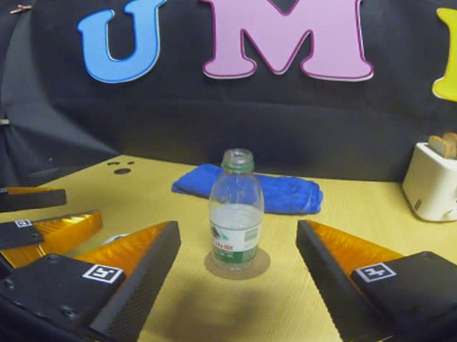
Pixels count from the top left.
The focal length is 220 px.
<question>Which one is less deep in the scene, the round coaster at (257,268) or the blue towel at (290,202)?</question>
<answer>the round coaster</answer>
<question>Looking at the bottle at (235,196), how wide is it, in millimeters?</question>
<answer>~56 mm</answer>
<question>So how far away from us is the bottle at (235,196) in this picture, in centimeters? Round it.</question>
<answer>~22 cm</answer>
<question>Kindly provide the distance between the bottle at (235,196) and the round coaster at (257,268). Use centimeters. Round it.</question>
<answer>~15 cm</answer>
